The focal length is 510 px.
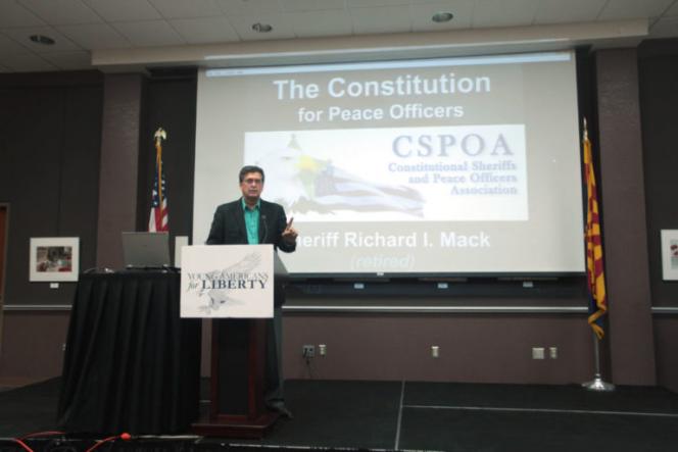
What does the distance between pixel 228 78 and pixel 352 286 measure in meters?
2.48

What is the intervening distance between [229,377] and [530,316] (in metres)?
3.06

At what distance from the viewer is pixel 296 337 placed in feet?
16.5

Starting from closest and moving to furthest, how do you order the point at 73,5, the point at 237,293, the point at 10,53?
the point at 237,293, the point at 73,5, the point at 10,53

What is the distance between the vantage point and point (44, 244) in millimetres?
5613

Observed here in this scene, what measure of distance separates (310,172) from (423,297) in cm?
162

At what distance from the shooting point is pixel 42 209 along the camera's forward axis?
5703mm

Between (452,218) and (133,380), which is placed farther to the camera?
(452,218)

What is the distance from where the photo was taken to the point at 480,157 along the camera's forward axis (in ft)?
16.0

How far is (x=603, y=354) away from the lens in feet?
15.6

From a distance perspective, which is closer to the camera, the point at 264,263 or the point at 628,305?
the point at 264,263

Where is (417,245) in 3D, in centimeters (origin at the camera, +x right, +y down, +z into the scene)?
(74, 18, 487)

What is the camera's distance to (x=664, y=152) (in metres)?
4.92

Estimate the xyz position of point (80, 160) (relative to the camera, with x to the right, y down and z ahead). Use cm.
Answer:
(-287, -73, 571)

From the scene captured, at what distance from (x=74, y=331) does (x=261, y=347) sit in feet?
3.52

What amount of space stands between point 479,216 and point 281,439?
9.38ft

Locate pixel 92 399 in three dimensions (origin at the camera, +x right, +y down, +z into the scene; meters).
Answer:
(-1.36, 0.96, 2.85)

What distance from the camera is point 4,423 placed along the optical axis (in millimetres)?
3248

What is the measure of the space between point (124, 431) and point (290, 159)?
2.98 m

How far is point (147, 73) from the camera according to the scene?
549cm

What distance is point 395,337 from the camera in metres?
4.90

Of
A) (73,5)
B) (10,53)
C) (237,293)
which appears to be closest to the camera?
(237,293)

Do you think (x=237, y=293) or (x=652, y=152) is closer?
(x=237, y=293)
